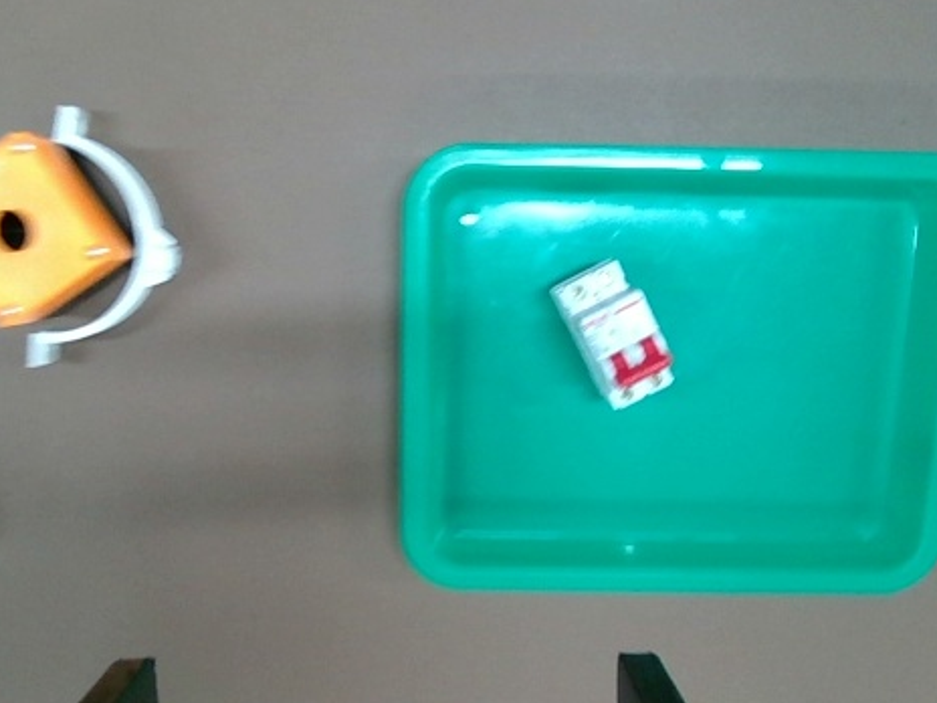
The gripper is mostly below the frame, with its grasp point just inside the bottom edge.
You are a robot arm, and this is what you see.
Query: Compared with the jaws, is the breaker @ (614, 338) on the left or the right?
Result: right
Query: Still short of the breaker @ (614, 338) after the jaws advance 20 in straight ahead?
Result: no
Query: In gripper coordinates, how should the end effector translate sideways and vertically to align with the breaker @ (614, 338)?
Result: 4.1 in right and 2.2 in up
